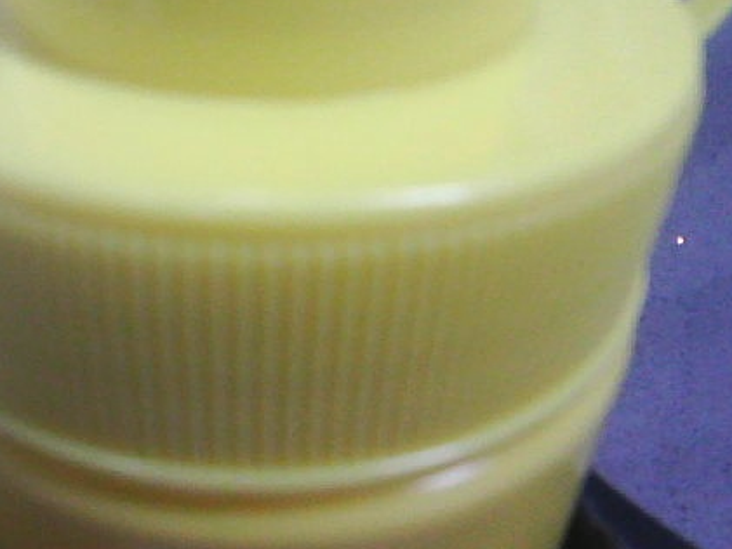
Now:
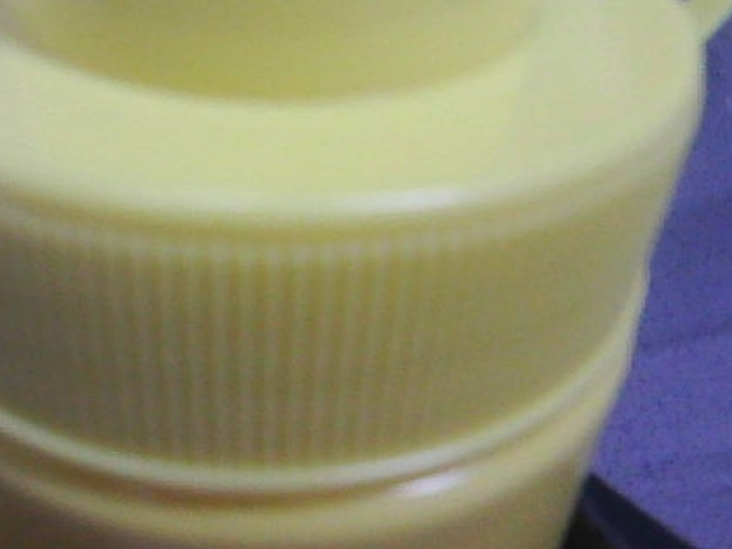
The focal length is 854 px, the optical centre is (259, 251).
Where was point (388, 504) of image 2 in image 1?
moved
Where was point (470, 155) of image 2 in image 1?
moved
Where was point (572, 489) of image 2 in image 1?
on the gripper
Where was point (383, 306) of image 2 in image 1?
moved
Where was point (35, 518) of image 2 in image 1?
on the gripper
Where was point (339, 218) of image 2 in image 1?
moved
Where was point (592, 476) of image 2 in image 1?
on the gripper
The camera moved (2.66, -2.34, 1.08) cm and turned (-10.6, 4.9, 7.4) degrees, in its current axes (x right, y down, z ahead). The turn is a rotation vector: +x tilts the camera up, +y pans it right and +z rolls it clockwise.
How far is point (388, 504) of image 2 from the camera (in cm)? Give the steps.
Same point in image 1: it moved, so can't triangulate
Depth by eye ≈ 4.8 cm
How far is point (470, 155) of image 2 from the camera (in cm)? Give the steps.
Same point in image 1: it moved, so can't triangulate
Depth by eye ≈ 5.0 cm
